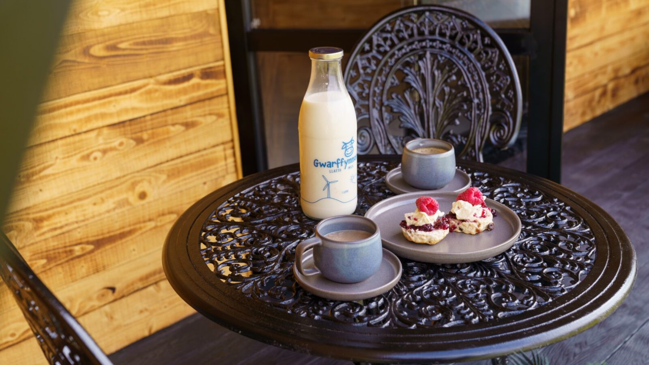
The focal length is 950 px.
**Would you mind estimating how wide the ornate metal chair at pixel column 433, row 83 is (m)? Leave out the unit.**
0.37

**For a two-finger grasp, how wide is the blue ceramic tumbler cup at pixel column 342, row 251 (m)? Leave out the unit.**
0.09

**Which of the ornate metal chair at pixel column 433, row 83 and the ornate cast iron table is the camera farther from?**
ornate metal chair

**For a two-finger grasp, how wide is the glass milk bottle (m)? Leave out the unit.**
0.08

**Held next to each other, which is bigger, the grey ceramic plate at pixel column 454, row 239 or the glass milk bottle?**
glass milk bottle

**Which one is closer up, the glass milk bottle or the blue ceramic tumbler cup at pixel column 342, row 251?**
blue ceramic tumbler cup

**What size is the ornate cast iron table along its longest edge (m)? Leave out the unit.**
0.64

